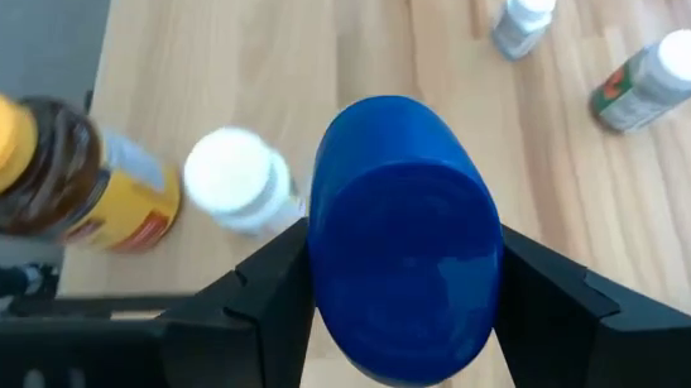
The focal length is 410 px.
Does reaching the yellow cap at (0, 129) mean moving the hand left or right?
Left
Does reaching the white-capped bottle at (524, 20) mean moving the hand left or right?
Right
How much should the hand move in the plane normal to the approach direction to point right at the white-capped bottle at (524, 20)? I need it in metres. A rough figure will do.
0.16m to the right, 0.04m up
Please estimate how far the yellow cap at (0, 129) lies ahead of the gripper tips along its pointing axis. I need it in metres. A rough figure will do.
Approx. 0.07m
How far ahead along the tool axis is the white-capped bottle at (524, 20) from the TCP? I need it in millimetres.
Approx. 361mm
